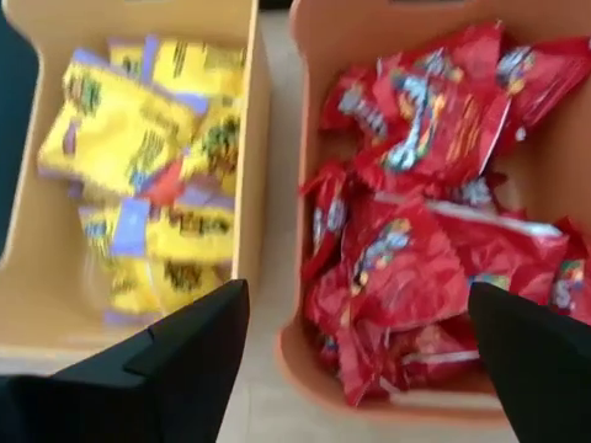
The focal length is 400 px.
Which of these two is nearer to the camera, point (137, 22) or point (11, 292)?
point (11, 292)

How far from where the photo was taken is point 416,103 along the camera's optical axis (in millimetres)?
190

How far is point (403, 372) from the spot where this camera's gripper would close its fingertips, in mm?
77

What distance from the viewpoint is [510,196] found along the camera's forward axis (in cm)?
21.9

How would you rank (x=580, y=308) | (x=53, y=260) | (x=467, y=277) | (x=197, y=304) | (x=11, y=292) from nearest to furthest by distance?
1. (x=197, y=304)
2. (x=580, y=308)
3. (x=467, y=277)
4. (x=11, y=292)
5. (x=53, y=260)

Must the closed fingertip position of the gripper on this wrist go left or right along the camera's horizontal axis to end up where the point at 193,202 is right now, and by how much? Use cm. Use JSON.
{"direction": "left", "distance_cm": 7.2}

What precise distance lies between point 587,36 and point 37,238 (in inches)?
11.86

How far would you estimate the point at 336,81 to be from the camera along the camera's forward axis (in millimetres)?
237

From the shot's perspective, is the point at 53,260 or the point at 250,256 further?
the point at 53,260

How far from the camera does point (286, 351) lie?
16.3cm

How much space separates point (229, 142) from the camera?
0.711 ft

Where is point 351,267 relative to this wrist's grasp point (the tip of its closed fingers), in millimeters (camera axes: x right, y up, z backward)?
(6, -2, -68)

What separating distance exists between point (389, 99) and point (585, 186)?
0.330 ft

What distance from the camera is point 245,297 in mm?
101

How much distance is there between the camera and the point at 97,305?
25.2 cm

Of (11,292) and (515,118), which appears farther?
(11,292)

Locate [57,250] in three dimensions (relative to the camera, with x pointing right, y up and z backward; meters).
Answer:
(-0.141, -0.017, -0.247)

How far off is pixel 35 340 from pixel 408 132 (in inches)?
7.82

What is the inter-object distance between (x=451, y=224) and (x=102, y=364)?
152mm

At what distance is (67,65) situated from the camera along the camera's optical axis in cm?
25.3

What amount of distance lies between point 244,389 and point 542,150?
0.702 feet

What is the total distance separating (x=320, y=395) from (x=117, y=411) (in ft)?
0.38

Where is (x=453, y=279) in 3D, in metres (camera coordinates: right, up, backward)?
(0.062, -0.023, -0.152)

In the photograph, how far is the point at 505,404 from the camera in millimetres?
85

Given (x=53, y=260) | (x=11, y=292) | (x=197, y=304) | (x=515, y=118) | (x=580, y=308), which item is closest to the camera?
(x=197, y=304)

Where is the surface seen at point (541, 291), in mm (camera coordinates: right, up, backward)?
(103, -29, -158)

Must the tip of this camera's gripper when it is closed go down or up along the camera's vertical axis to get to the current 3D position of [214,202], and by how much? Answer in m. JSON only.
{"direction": "up", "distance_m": 0.029}
